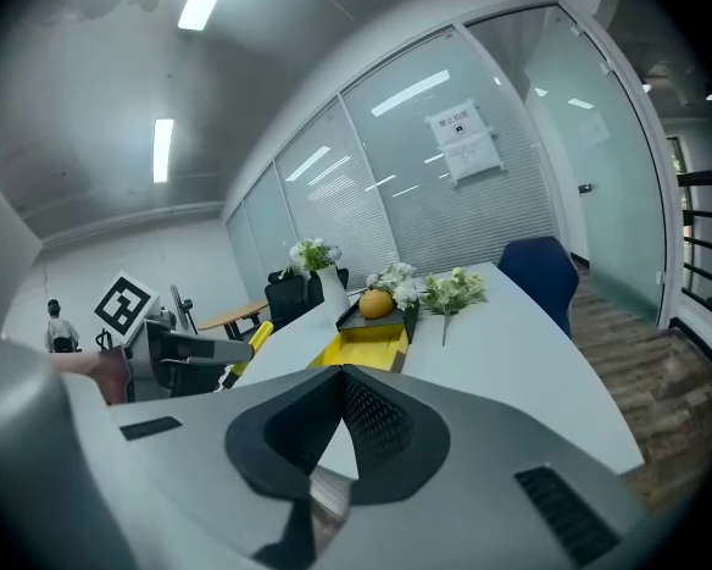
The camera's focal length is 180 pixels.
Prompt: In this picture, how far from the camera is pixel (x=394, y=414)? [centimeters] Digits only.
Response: 6.5

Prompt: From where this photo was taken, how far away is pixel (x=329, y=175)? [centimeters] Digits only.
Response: 150.1

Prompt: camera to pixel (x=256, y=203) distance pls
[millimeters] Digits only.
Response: 2330

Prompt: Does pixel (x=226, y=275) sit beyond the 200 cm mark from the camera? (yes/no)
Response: yes

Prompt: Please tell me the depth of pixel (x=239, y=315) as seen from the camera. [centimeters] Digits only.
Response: 176.2

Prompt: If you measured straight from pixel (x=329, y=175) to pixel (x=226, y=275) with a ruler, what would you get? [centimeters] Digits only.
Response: 310.1

